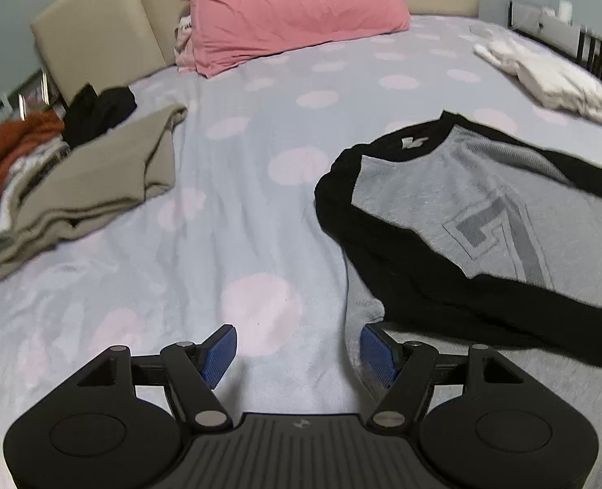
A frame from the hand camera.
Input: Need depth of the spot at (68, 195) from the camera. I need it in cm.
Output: 33.3 centimetres
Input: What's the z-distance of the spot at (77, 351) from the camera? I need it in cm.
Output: 23.0 centimetres
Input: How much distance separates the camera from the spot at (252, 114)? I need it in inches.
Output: 17.8 inches
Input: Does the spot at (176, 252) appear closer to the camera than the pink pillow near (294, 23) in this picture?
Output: yes
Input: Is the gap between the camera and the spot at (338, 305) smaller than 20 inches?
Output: yes
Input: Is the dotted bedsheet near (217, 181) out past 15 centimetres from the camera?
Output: yes
